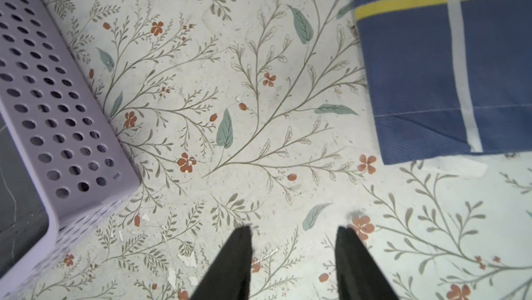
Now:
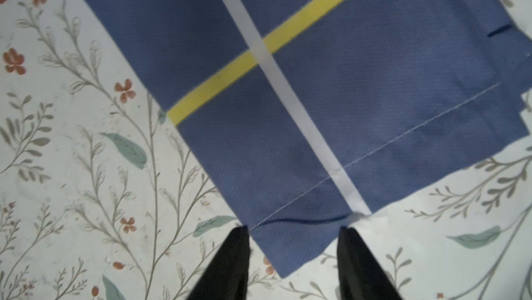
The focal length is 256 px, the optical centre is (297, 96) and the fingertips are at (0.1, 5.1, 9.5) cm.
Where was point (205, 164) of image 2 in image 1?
[369, 55]
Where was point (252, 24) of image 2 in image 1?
out of view
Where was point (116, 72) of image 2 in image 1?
out of view
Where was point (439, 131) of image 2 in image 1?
out of view
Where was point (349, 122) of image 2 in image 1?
[495, 76]
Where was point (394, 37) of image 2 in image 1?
out of view
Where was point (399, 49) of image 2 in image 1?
out of view
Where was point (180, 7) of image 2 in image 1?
out of view
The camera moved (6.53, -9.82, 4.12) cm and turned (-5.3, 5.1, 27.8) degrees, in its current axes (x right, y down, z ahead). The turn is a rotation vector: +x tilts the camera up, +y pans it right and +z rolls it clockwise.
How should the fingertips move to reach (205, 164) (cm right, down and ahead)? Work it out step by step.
In image 1: (369, 55)
Lens distortion: small
Corrected for the turn = (369, 55) rotated by (5.3, -5.1, -27.8) degrees = (314, 8)
Parallax in y = 8 − 164 = -156 px
Pixels from centre = 8 − 96 = -88 px
Depth = (focal length × move down − pixels from centre × move ahead) ÷ parallax = (256 × (-9.82) − (-88) × 4.12) ÷ (-156) = (-2513.92 − (-362.56)) ÷ (-156) = -2151.36 ÷ (-156) = 13.8 cm
Right of the camera ≈ -5.0 cm
Down from the camera ≈ 3.4 cm
From the fingertips = (right, down, depth) − fingertips = (-5.0, 3.4, 13.8) − (0.1, 5.1, 9.5) = (-5.1, -1.7, 4.3) cm
Between the fingers? no
